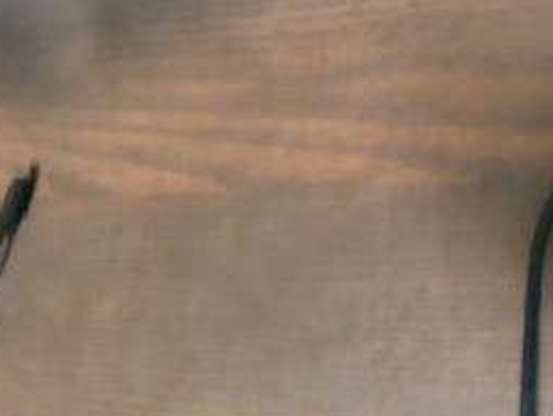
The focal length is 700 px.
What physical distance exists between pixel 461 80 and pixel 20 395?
23.2 cm

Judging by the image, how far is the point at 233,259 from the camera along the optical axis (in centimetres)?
29.5

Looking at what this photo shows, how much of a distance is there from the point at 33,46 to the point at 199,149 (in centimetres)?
13.1

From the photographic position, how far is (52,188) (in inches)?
13.77

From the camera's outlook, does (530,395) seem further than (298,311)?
No

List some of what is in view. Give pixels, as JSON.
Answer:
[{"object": "cable", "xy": [534, 317]}]

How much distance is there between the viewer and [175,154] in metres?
0.326

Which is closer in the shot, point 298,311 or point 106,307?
point 298,311

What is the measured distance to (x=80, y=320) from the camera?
0.316 metres

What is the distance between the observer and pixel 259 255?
290mm

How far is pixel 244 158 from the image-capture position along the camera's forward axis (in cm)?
31.0

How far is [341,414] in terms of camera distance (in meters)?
0.253

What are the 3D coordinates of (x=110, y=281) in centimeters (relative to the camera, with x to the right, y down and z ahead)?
(-7.2, 3.2, 31.7)

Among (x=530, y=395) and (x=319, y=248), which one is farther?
(x=319, y=248)

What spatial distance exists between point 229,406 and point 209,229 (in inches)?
2.96

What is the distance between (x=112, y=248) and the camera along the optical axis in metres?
0.322

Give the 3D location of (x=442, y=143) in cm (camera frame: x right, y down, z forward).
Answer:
(6.6, -2.6, 27.3)

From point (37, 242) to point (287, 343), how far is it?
14.0cm
